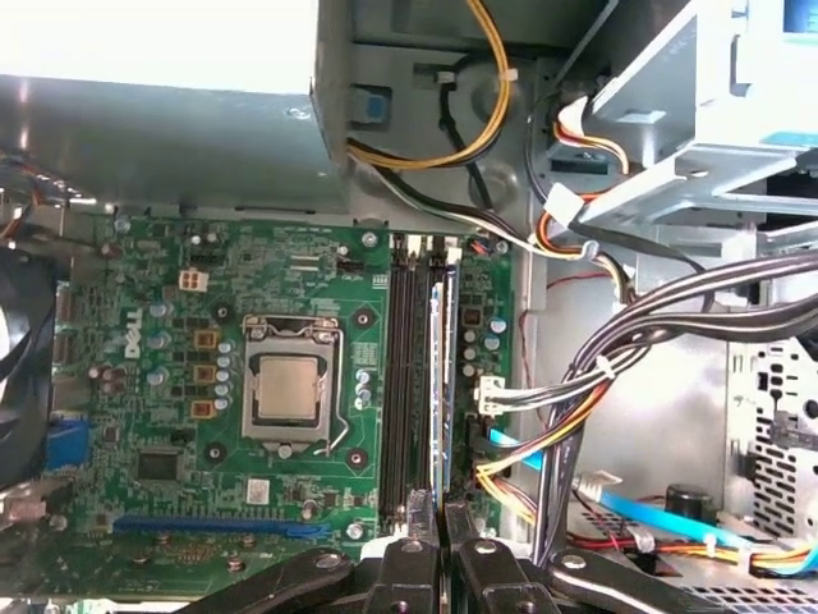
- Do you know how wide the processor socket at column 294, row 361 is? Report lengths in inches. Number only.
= 1.9
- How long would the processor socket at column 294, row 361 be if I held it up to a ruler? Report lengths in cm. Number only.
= 6.8
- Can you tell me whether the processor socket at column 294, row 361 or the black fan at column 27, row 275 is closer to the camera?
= black fan
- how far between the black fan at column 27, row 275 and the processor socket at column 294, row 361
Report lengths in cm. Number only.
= 12.1
